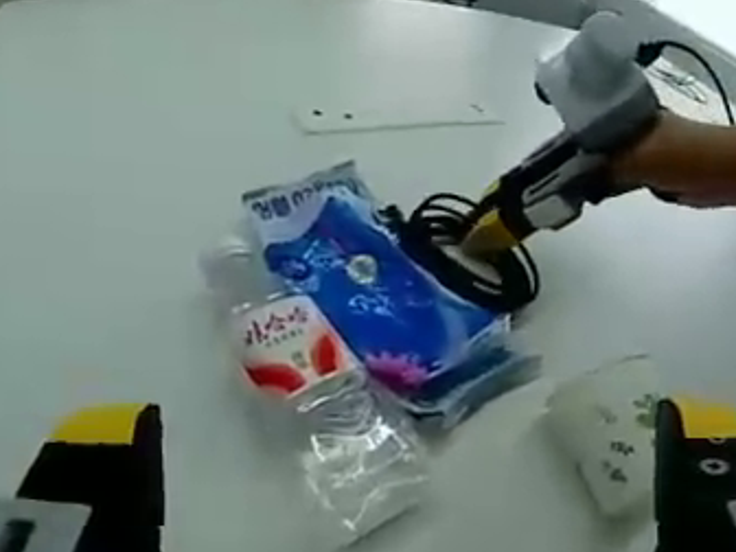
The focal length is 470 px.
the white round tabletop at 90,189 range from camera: 32.0cm
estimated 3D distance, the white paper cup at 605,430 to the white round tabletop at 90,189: 39.2cm
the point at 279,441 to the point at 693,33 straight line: 268.6cm
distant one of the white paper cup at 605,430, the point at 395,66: the point at 395,66
